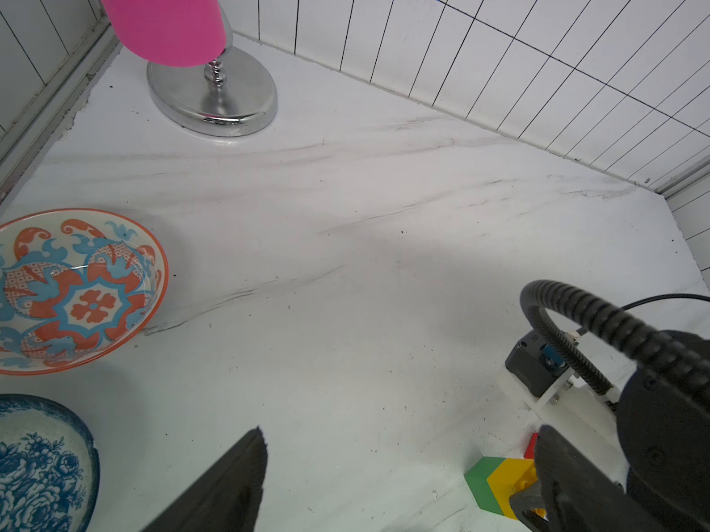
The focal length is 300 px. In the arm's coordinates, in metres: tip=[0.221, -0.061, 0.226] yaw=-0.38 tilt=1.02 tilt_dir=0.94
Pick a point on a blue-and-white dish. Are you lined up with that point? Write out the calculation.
Blue-and-white dish: at (32, 470)
Spot straight below the gripper: (299, 443)
Error right in the image ≈ -0.175 m
Error up in the image ≈ -0.014 m
Image right, in the arm's axes = (cos(yaw), sin(yaw)) = (cos(-0.38), sin(-0.38)) = (0.929, -0.371)
Image up, in the arm's axes = (-sin(yaw), cos(yaw)) = (0.371, 0.929)
Move = error right × image right + error up × image up = -0.175 × (0.929, -0.371) + (-0.014) × (0.371, 0.929) = (-0.168, 0.052) m
Goal = tip + move = (0.221, -0.061) + (-0.168, 0.052) = (0.053, -0.009) m
Length of the move = √((-0.168)² + 0.052²) = 0.176 m
Lined up (within 0.02 m)? 0.176 ≥ 0.02, so no
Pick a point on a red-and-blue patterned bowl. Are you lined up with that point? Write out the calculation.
Red-and-blue patterned bowl: at (56, 285)
Spot straight below the gripper: (299, 443)
Error right in the image ≈ -0.208 m
Error up in the image ≈ 0.105 m
Image right, in the arm's axes = (cos(yaw), sin(yaw)) = (cos(-0.38), sin(-0.38)) = (0.929, -0.371)
Image up, in the arm's axes = (-sin(yaw), cos(yaw)) = (0.371, 0.929)
Move = error right × image right + error up × image up = -0.208 × (0.929, -0.371) + 0.105 × (0.371, 0.929) = (-0.154, 0.175) m
Goal = tip + move = (0.221, -0.061) + (-0.154, 0.175) = (0.067, 0.114) m
Length of the move = √((-0.154)² + 0.175²) = 0.233 m
Lined up (within 0.02 m)? 0.233 ≥ 0.02, so no
